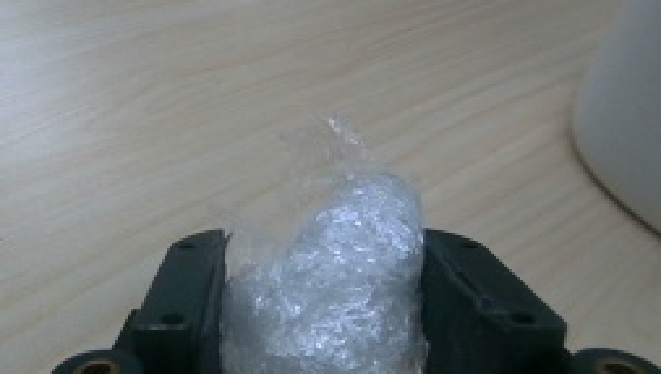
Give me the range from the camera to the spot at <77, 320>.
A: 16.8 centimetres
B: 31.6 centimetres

A

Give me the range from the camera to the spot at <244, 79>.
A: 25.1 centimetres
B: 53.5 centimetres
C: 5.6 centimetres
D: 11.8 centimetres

A

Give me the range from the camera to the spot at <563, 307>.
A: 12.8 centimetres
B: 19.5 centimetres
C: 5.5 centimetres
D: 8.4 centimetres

B

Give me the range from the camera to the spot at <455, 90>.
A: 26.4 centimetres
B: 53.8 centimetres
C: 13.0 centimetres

A

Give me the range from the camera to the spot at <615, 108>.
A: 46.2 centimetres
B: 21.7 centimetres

B

